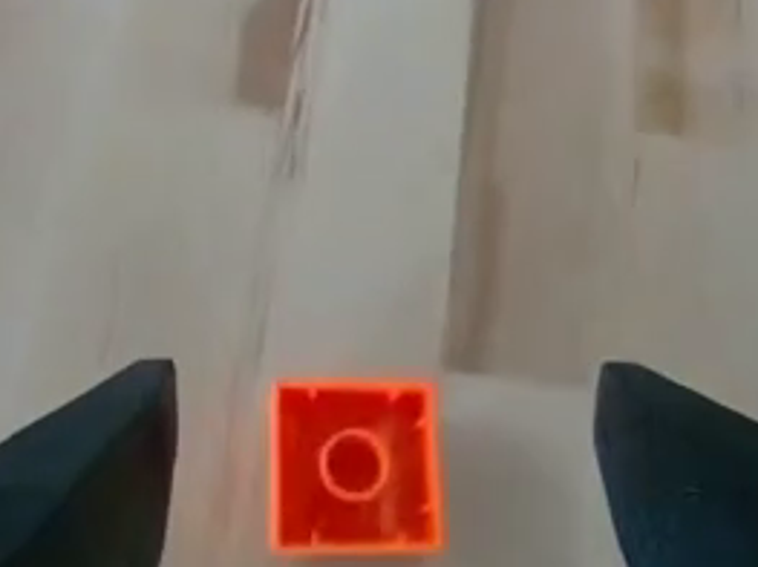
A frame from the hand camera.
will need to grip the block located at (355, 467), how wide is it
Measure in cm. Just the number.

3.1

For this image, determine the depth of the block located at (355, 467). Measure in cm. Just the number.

17.7

